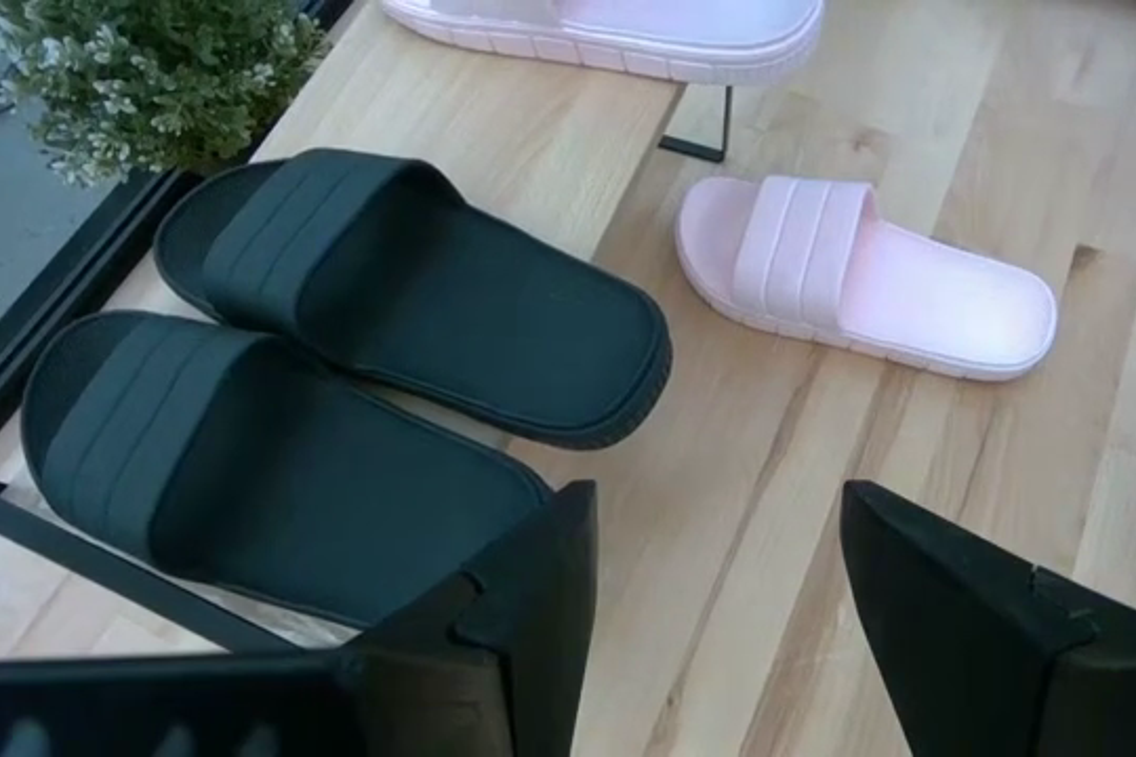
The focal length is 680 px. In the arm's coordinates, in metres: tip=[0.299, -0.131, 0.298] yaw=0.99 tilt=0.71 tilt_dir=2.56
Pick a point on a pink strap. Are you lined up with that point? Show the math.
Pink strap: pixel (808, 213)
Where the gripper would land, going straight down: (677, 604)
Offset right in the image ≈ 0.083 m
Offset up in the image ≈ 0.230 m
Image right, in the arm's axes = (cos(yaw), sin(yaw)) = (cos(0.99), sin(0.99)) = (0.549, 0.836)
Image up, in the arm's axes = (-sin(yaw), cos(yaw)) = (-0.836, 0.549)
Move = offset right × image right + offset up × image up = 0.083 × (0.549, 0.836) + 0.230 × (-0.836, 0.549) = (-0.147, 0.196) m
Goal = tip + move = (0.299, -0.131) + (-0.147, 0.196) = (0.152, 0.065) m
Length of the move = √((-0.147)² + 0.196²) = 0.245 m
Lined up (within 0.02 m)? 0.245 ≥ 0.02, so no
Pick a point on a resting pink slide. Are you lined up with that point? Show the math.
Resting pink slide: pixel (808, 270)
Where the gripper would land, going straight down: (677, 604)
Offset right in the image ≈ 0.081 m
Offset up in the image ≈ 0.192 m
Image right, in the arm's axes = (cos(yaw), sin(yaw)) = (cos(0.99), sin(0.99)) = (0.549, 0.836)
Image up, in the arm's axes = (-sin(yaw), cos(yaw)) = (-0.836, 0.549)
Move = offset right × image right + offset up × image up = 0.081 × (0.549, 0.836) + 0.192 × (-0.836, 0.549) = (-0.116, 0.173) m
Goal = tip + move = (0.299, -0.131) + (-0.116, 0.173) = (0.183, 0.042) m
Length of the move = √((-0.116)² + 0.173²) = 0.208 m
Lined up (within 0.02 m)? 0.208 ≥ 0.02, so no
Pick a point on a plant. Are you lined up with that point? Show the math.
Plant: pixel (163, 76)
Where the gripper would land, going straight down: (677, 604)
Offset right in the image ≈ -0.278 m
Offset up in the image ≈ 0.263 m
Image right, in the arm's axes = (cos(yaw), sin(yaw)) = (cos(0.99), sin(0.99)) = (0.549, 0.836)
Image up, in the arm's axes = (-sin(yaw), cos(yaw)) = (-0.836, 0.549)
Move = offset right × image right + offset up × image up = -0.278 × (0.549, 0.836) + 0.263 × (-0.836, 0.549) = (-0.372, -0.088) m
Goal = tip + move = (0.299, -0.131) + (-0.372, -0.088) = (-0.073, -0.219) m
Length of the move = √((-0.372)² + (-0.088)²) = 0.382 m
Lined up (within 0.02 m)? 0.382 ≥ 0.02, so no
